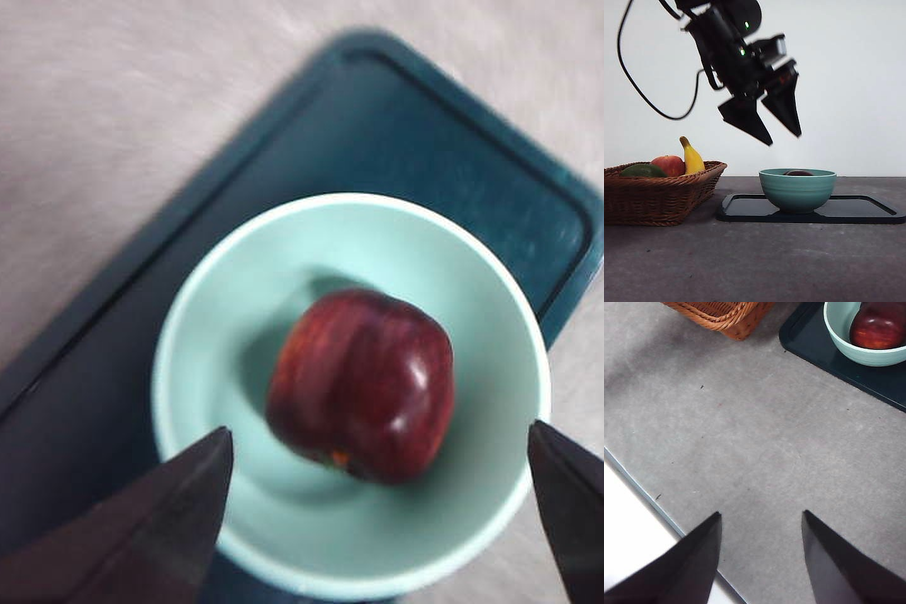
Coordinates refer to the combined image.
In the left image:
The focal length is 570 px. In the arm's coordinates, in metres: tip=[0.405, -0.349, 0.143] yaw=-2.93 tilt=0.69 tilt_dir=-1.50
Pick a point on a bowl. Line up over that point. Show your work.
Bowl: at (199, 365)
Spot straight below the gripper: (362, 459)
Error right in the image: about -0.055 m
Error up in the image: about 0.030 m
Image right, in the arm's axes = (cos(yaw), sin(yaw)) = (cos(-2.93), sin(-2.93)) = (-0.978, -0.210)
Image up, in the arm's axes = (-sin(yaw), cos(yaw)) = (0.210, -0.978)
Move = error right * image right + error up * image up = -0.055 * (-0.978, -0.210) + 0.030 * (0.210, -0.978) = (0.060, -0.018) m
New position = tip + move = (0.405, -0.349) + (0.060, -0.018) = (0.465, -0.367) m
Length of the move = sqrt(0.060^2 + (-0.018)^2) = 0.063 m
Lined up before moving (within 0.02 m)? 0.063 >= 0.02, so no
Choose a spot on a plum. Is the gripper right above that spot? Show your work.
Plum: at (362, 384)
Spot straight below the gripper: (362, 459)
Error right in the image: about 0.000 m
Error up in the image: about 0.023 m
Image right, in the arm's axes = (cos(yaw), sin(yaw)) = (cos(-2.93), sin(-2.93)) = (-0.978, -0.210)
Image up, in the arm's axes = (-sin(yaw), cos(yaw)) = (0.210, -0.978)
Move = error right * image right + error up * image up = 0.000 * (-0.978, -0.210) + 0.023 * (0.210, -0.978) = (0.005, -0.022) m
New position = tip + move = (0.405, -0.349) + (0.005, -0.022) = (0.410, -0.371) m
Length of the move = sqrt(0.005^2 + (-0.022)^2) = 0.023 m
Lined up (within 0.02 m)? 0.023 >= 0.02, so no
